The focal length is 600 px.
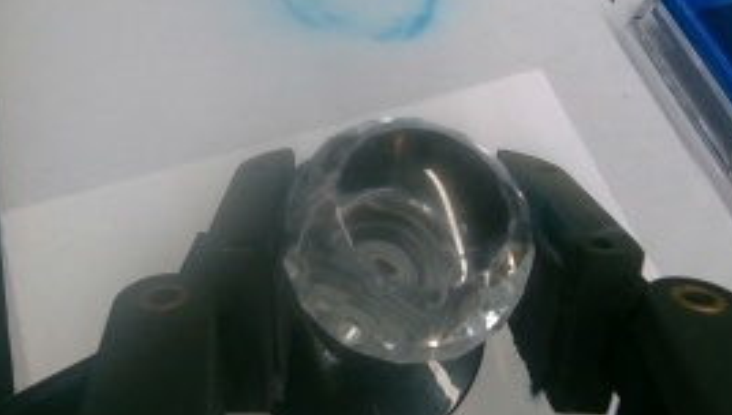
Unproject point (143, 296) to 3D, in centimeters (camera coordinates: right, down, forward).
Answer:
(-2.7, 1.1, 7.2)

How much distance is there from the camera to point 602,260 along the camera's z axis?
7.7cm

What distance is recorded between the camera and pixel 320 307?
85mm

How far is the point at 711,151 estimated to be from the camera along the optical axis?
0.172m

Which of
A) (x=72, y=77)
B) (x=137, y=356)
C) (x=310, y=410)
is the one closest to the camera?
(x=137, y=356)

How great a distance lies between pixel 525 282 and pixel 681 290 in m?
0.020

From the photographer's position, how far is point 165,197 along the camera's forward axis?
0.143m

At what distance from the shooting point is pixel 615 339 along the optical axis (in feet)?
0.260

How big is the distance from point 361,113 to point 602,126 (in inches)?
2.73

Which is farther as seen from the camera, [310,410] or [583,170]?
[583,170]

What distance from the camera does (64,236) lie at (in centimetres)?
13.6

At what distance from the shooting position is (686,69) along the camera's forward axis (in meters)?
0.173

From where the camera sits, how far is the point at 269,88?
0.525 feet

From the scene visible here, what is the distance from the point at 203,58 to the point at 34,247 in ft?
0.213

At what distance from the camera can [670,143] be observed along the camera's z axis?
0.172 m

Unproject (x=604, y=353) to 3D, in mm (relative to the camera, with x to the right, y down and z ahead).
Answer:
(32, 20, 81)

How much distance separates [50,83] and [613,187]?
0.153 meters

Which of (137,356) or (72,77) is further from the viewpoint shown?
(72,77)

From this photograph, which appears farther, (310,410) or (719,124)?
(719,124)

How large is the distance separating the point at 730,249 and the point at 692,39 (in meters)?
0.060

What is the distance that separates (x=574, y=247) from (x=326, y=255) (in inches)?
1.34

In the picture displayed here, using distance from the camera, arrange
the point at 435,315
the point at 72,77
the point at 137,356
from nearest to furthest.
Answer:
1. the point at 137,356
2. the point at 435,315
3. the point at 72,77

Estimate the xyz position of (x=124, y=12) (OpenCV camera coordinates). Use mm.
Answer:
(-69, -55, 163)
